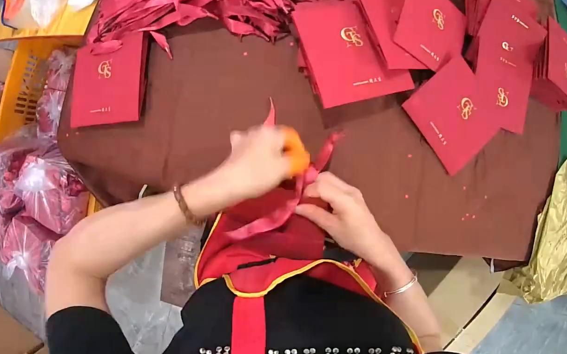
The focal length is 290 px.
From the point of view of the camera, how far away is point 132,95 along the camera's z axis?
368 millimetres

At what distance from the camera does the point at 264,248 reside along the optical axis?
1.372 ft

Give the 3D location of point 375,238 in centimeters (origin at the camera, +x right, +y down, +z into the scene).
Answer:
(11.2, 7.4, 32.8)

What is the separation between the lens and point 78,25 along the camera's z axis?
452 millimetres

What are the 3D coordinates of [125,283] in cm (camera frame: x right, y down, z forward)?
(-62.9, 42.9, 96.5)

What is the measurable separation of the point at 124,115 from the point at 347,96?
31.9cm

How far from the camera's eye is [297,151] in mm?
322

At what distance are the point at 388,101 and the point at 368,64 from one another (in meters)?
0.078

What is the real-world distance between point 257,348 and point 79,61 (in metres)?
0.502

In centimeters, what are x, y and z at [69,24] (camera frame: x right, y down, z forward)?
(-48.3, -35.9, 44.8)

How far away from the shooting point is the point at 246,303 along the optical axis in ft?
0.727

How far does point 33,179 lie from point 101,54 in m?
0.285

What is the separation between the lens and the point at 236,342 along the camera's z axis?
0.182 meters

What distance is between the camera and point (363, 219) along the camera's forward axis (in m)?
0.326

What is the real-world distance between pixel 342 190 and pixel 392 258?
112mm

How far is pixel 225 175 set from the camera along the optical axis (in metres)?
0.272

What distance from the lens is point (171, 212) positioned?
0.256 m

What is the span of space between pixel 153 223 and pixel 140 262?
33.26 inches
